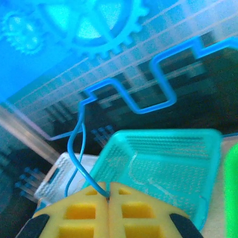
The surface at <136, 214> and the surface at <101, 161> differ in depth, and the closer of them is the surface at <136, 214>.
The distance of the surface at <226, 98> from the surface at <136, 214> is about 49.9 cm.
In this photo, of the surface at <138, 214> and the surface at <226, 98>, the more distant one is the surface at <226, 98>.
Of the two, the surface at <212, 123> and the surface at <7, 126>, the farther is the surface at <7, 126>.
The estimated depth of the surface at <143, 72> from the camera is 49.9 cm.
